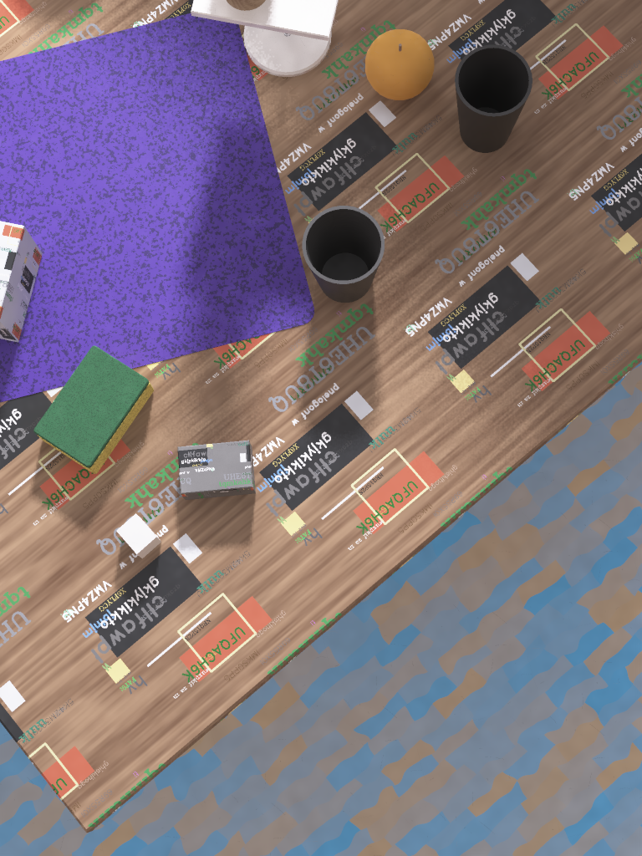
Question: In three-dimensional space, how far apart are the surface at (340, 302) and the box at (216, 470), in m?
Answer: The straight-line distance between the surface at (340, 302) and the box at (216, 470) is 0.19m.

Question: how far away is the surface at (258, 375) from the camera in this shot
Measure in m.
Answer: The surface at (258, 375) lies at roughly 1.32m from the camera.

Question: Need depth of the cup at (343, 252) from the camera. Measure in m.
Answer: The cup at (343, 252) is at a depth of 1.33m.

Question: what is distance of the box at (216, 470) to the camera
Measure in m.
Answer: From where the picture was taken, the box at (216, 470) is about 1.27m away.

